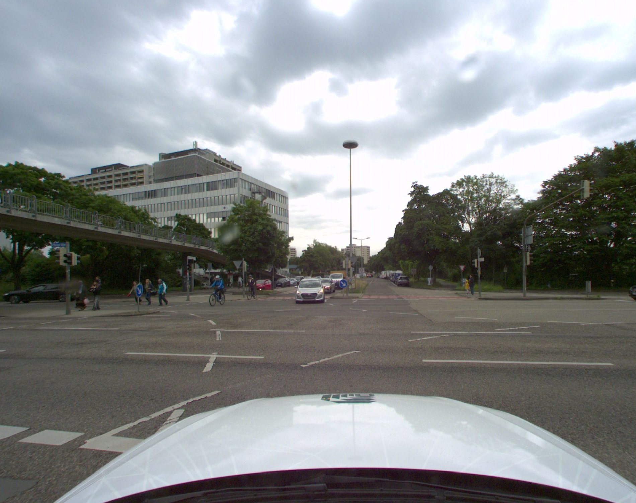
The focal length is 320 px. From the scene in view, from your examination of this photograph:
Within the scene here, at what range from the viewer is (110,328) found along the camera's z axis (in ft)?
33.4

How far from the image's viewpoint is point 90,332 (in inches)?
363

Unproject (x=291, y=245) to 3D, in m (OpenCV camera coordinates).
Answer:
(-2.75, -0.55, 34.91)

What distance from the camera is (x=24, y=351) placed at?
22.9 ft

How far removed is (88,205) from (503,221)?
4604cm

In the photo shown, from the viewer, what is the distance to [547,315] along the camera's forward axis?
34.0 ft

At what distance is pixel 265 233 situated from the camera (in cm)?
3030

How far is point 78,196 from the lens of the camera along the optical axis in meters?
35.8

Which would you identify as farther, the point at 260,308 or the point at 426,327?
the point at 260,308

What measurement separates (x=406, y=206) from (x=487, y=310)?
35502 millimetres

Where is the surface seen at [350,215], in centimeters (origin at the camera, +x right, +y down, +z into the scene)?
(321, -331, 3120)

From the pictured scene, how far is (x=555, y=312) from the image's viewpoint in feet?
38.2

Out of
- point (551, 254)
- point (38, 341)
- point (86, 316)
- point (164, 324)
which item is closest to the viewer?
point (38, 341)

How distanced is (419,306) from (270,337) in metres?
10.1

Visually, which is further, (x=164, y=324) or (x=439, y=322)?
(x=164, y=324)

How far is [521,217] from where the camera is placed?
122 ft

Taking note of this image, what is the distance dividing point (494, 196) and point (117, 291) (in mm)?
48229

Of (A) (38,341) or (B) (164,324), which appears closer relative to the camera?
(A) (38,341)

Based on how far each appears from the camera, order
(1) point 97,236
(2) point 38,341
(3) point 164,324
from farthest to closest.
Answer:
1. (1) point 97,236
2. (3) point 164,324
3. (2) point 38,341

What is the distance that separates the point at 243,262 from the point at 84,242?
16.5 m

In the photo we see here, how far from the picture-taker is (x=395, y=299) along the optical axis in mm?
20572

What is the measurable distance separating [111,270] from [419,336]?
45091 millimetres

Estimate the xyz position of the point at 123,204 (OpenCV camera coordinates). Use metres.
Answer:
(-22.86, -5.39, 40.90)
